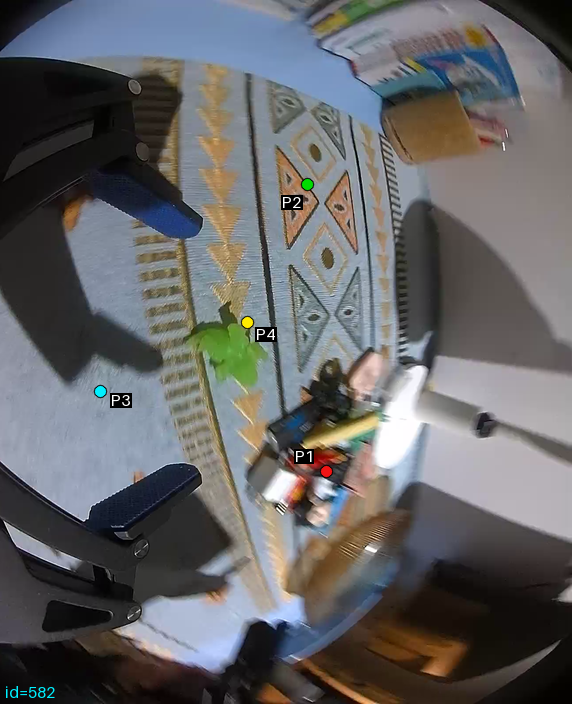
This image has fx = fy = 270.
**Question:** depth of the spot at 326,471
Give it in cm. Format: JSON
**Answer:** {"result_cm": 22.2}

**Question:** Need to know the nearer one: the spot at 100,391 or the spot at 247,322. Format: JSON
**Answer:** {"result": "spot at 100,391"}

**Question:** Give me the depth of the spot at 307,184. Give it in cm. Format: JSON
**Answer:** {"result_cm": 19.3}

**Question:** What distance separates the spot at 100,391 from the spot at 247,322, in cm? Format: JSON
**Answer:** {"result_cm": 10.7}

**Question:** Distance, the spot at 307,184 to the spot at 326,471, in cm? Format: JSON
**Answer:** {"result_cm": 24.7}

